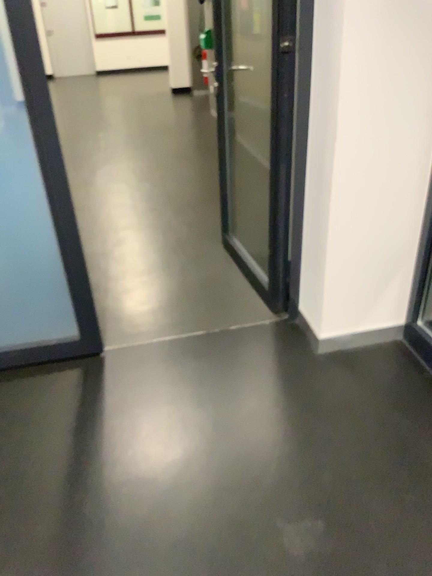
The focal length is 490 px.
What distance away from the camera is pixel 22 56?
1617 millimetres

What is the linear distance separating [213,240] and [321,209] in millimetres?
1447

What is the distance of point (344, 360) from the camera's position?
2105 millimetres

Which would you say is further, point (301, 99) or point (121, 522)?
point (301, 99)

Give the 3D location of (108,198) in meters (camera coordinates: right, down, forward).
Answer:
(-0.90, -0.71, 4.09)

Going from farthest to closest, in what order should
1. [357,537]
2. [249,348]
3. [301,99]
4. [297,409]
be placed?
[249,348]
[301,99]
[297,409]
[357,537]

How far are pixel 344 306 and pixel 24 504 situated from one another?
1411mm

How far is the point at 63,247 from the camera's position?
1971 millimetres

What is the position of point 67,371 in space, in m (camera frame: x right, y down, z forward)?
(-0.65, 0.39, 2.13)

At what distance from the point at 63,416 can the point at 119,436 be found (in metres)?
0.26

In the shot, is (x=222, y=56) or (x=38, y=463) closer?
(x=38, y=463)

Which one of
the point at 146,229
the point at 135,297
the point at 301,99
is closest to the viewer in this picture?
the point at 301,99

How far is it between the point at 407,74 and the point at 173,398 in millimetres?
1467

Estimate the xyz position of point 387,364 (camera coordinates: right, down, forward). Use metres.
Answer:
(0.73, 0.35, 2.06)

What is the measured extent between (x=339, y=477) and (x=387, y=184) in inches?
41.9

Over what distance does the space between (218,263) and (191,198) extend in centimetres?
121

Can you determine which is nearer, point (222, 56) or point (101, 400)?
point (101, 400)

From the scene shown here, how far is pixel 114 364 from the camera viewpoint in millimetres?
2156

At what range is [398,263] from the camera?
6.68ft

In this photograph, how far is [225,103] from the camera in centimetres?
274

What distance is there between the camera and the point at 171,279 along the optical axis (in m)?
2.81

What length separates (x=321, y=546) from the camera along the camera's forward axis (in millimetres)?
1385

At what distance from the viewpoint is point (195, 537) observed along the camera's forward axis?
4.69 feet
